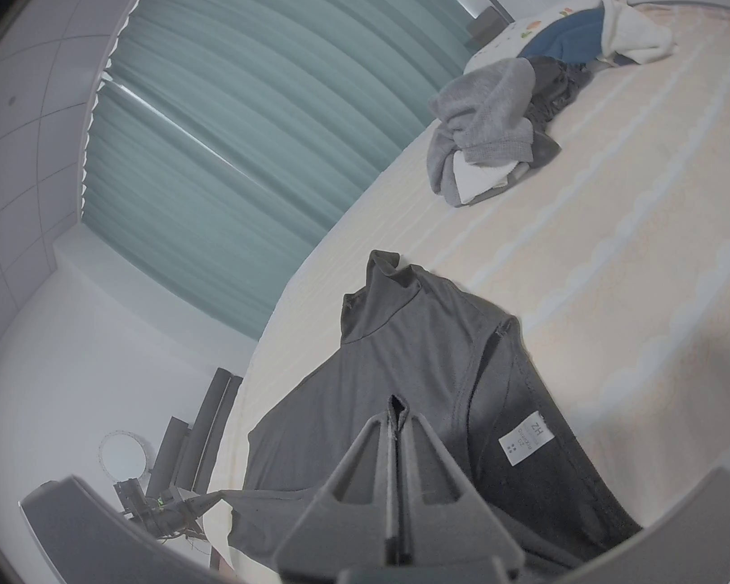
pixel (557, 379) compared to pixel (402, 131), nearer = Pixel (557, 379).
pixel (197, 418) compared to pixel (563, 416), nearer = Pixel (563, 416).
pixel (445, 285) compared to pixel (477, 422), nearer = Pixel (477, 422).
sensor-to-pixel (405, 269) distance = 10.9 in.
